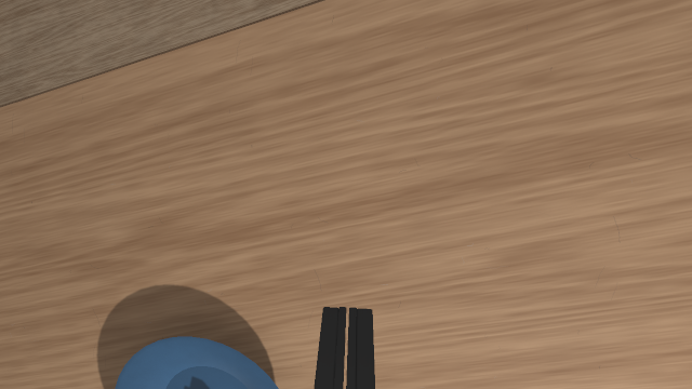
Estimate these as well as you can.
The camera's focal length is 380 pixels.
The camera is separated from the point at 239,223 by two hundred fifty-three millimetres.
The distance between the lens and the point at 106,163 is two hundred sixty-two millimetres.
When the point at 638,236 and the point at 198,243 are compared by camera distance, the farther is the point at 198,243.
Seen from the camera, the point at 402,90 lies at a depth of two hundred twenty millimetres.
The estimated depth of the point at 316,191 from the camera is two hundred forty millimetres.
